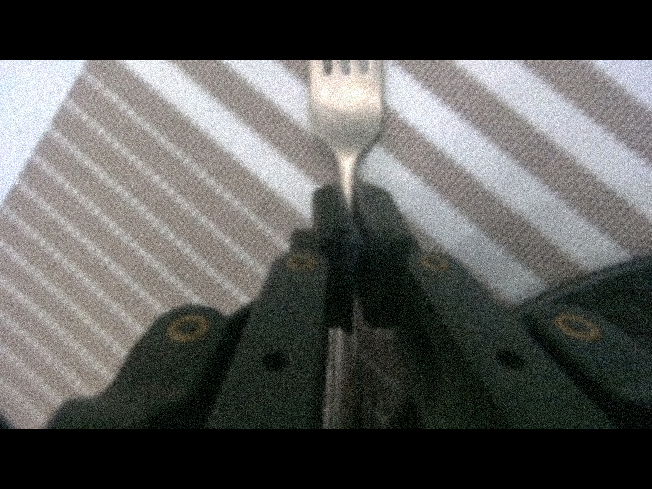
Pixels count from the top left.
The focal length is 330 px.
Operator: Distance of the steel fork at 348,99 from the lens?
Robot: approx. 3.8 in
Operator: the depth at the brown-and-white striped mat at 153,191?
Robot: approx. 4.8 in
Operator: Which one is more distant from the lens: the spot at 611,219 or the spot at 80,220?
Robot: the spot at 80,220
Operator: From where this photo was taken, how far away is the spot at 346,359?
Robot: approx. 3.9 in
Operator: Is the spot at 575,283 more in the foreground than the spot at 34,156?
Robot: yep
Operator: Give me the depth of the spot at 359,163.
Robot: approx. 4.1 in
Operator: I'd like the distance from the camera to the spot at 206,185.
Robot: approx. 4.7 in
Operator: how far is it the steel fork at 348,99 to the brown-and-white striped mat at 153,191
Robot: approx. 3.1 in
